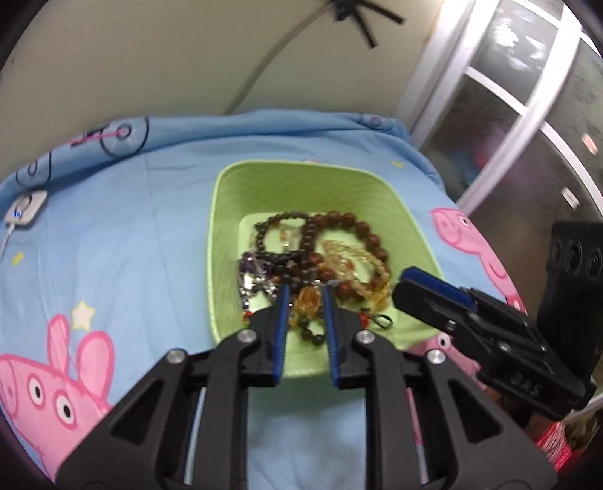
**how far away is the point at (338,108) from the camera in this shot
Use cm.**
38.6 centimetres.

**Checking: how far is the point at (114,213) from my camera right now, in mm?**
179 millimetres.

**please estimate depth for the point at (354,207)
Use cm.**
24.8 centimetres.

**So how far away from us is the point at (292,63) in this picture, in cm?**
27.4 centimetres.

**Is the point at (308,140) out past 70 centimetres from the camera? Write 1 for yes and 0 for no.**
0

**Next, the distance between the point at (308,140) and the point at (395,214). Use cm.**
18.6 centimetres.

